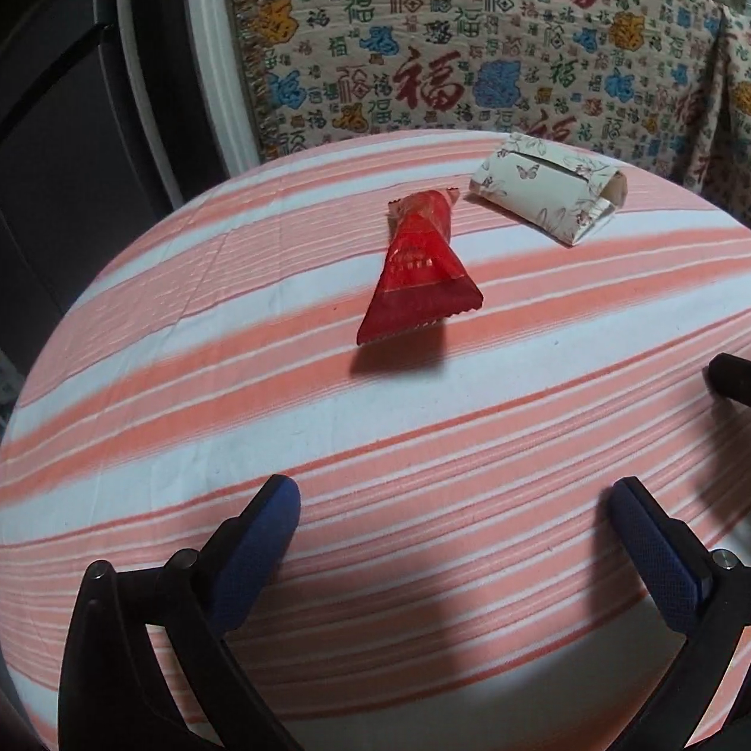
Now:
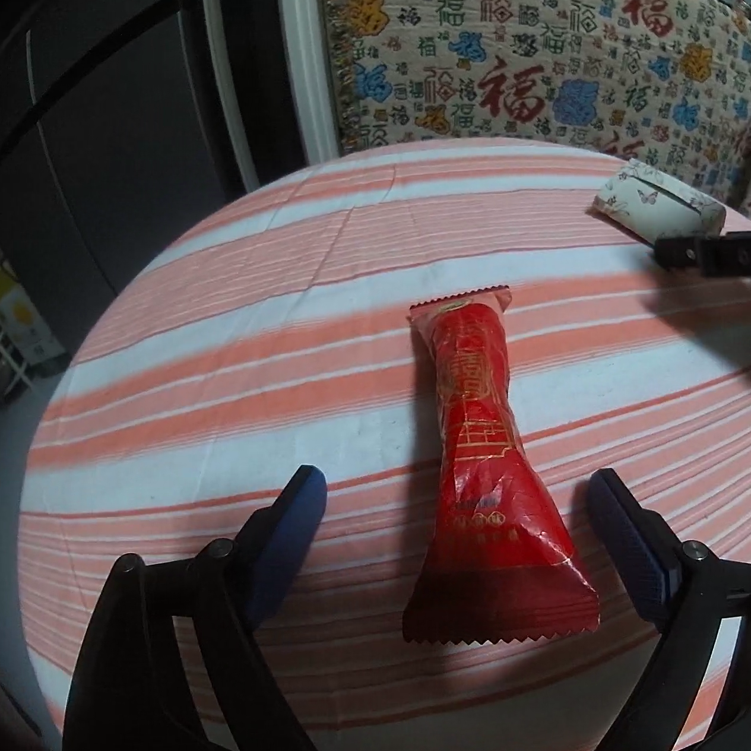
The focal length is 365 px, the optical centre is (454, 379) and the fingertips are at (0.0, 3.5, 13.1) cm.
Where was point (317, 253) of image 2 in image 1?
[192, 283]
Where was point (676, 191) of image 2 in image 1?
[560, 160]
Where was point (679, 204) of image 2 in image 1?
[564, 174]
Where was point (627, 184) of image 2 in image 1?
[506, 161]
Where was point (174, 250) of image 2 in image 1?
[91, 290]
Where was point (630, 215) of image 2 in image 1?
[508, 194]
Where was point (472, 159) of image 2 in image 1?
[357, 160]
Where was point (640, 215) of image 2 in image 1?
[518, 192]
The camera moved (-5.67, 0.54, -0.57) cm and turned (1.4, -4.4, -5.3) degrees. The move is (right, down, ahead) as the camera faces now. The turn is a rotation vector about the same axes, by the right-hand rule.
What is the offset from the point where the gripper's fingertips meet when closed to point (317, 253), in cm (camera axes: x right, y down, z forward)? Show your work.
In image 1: (192, 283)
Lens distortion: too large to triangulate
Depth ≈ 18.5 cm
Right of the camera ≈ -7.6 cm
Down from the camera ≈ -7.1 cm
From the fingertips = (right, down, depth) − fingertips = (-7.6, -7.1, 18.5) − (0.0, 3.5, 13.1) = (-7.6, -10.6, 5.4) cm
Is that point where the fingertips would close? no
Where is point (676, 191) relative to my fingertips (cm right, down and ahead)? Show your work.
In image 1: (560, 160)
Lens distortion: too large to triangulate
Depth ≈ 17.9 cm
Right of the camera ≈ 14.3 cm
Down from the camera ≈ -12.1 cm
From the fingertips = (right, down, depth) − fingertips = (14.3, -12.1, 17.9) − (0.0, 3.5, 13.1) = (14.3, -15.6, 4.8) cm
Is that point where the fingertips would close? no
